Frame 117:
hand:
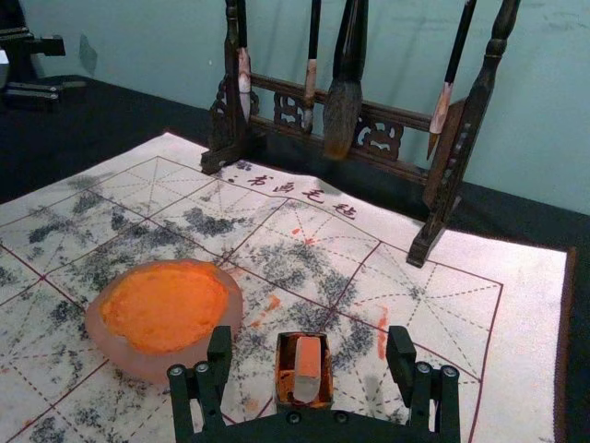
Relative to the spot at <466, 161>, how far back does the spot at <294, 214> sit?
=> 6.0 cm.
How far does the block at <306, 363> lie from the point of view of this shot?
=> 13.9 cm.
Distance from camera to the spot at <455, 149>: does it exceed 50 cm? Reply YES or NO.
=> NO.
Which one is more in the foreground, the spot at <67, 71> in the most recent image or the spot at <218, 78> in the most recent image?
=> The spot at <218, 78> in the most recent image.
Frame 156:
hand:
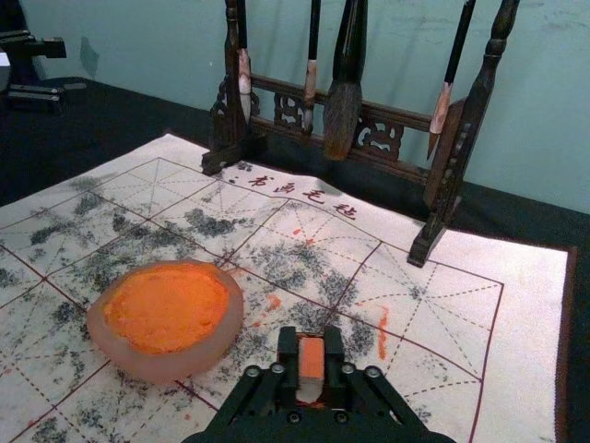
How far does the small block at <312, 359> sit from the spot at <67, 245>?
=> 26.4 cm.
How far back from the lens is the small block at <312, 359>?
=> 15.0 cm.
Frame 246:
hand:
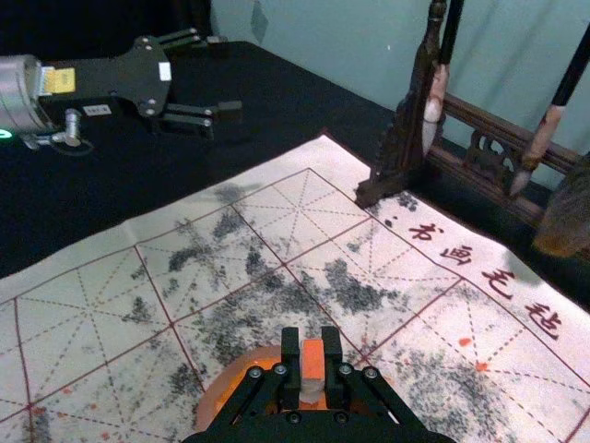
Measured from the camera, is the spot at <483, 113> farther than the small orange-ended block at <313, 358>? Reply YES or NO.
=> YES.
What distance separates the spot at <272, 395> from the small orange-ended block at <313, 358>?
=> 2.5 cm.
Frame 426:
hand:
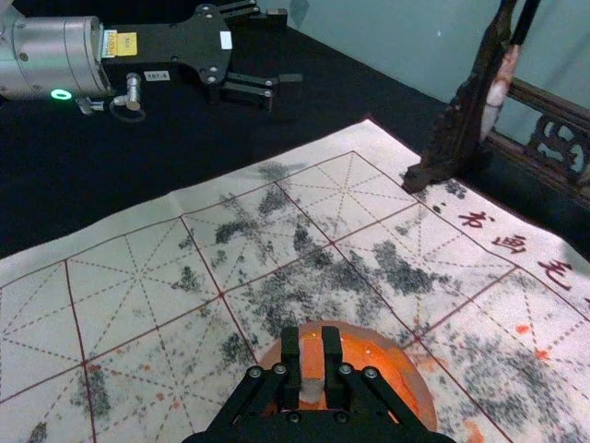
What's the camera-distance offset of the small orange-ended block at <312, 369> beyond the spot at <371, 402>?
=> 2.2 cm.
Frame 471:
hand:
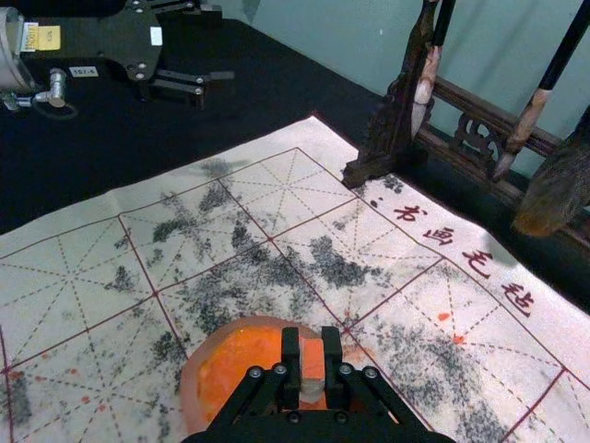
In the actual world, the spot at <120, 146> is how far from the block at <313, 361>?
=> 34.9 cm.
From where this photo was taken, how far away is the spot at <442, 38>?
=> 25.1 cm.
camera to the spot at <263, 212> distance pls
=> 32.8 cm.
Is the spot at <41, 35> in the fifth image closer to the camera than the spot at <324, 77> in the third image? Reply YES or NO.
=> YES.
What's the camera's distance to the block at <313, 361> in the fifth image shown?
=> 15.1 cm.
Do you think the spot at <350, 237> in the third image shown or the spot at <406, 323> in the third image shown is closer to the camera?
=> The spot at <406, 323> in the third image shown.
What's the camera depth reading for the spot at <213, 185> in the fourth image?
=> 36.4 cm.
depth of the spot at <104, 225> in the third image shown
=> 35.3 cm.
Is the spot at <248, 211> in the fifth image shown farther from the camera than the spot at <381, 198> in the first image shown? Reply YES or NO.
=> NO.
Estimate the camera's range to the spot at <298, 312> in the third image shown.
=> 27.0 cm.
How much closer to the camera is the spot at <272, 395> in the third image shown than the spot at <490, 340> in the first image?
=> 11.0 cm.
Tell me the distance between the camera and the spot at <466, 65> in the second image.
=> 36.9 cm.
